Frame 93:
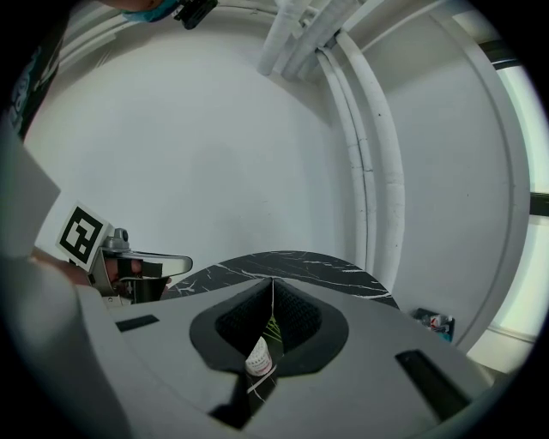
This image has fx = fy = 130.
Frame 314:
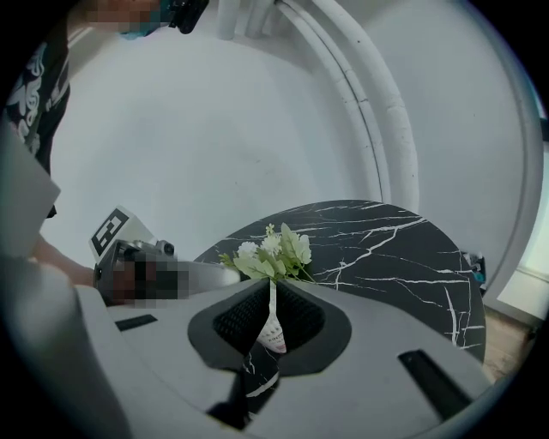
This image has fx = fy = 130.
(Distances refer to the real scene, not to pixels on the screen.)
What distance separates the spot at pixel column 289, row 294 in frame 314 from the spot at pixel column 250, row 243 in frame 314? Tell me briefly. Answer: ~17.2 cm
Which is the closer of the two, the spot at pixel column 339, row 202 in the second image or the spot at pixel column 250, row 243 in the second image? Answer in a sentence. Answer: It's the spot at pixel column 250, row 243 in the second image.
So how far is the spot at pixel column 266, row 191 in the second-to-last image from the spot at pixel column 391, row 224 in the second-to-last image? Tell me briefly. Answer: 64.4 cm
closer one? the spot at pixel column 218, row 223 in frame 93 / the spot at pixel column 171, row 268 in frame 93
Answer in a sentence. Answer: Pretty sure it's the spot at pixel column 171, row 268 in frame 93.
